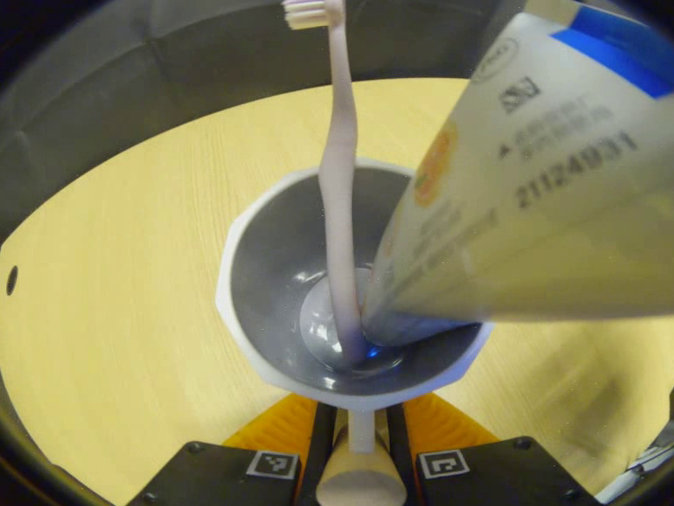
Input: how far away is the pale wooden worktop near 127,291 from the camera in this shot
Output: 19.7 centimetres.
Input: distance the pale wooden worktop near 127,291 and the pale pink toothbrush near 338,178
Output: 22.9 centimetres.
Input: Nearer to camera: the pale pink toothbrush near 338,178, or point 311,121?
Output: The pale pink toothbrush near 338,178.
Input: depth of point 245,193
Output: 24.4 centimetres.
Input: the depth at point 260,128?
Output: 30.0 centimetres.
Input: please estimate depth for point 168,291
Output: 19.6 centimetres.
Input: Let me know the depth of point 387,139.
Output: 28.0 centimetres.
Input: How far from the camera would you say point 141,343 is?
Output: 17.4 centimetres.
